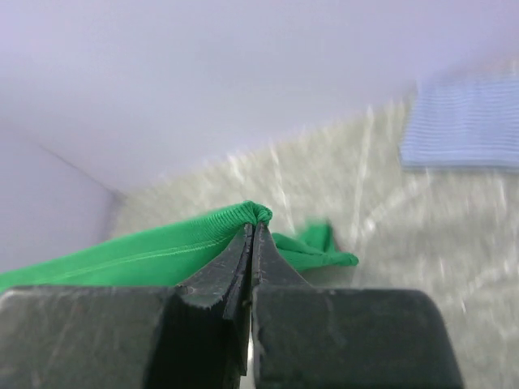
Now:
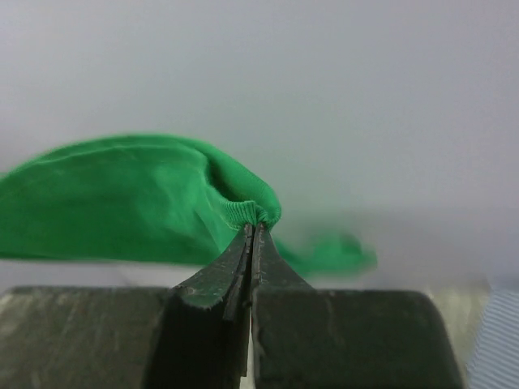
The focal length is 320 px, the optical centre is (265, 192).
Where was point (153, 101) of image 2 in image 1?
out of view
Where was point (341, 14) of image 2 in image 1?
out of view
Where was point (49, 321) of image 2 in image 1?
on the gripper
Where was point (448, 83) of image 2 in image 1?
out of view
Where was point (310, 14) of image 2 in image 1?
out of view
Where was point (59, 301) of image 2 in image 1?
on the gripper
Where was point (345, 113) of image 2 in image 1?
out of view
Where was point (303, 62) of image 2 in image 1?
out of view
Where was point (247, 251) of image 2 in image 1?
on the gripper
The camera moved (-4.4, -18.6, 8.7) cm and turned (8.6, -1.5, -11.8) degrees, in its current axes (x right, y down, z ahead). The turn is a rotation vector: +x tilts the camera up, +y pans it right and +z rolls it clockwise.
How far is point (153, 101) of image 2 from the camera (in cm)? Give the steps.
Match in image 1: out of view, so can't triangulate
Estimated depth: about 45.5 cm
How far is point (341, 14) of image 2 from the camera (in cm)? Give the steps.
Match in image 1: out of view, so can't triangulate
Estimated depth: about 31.9 cm
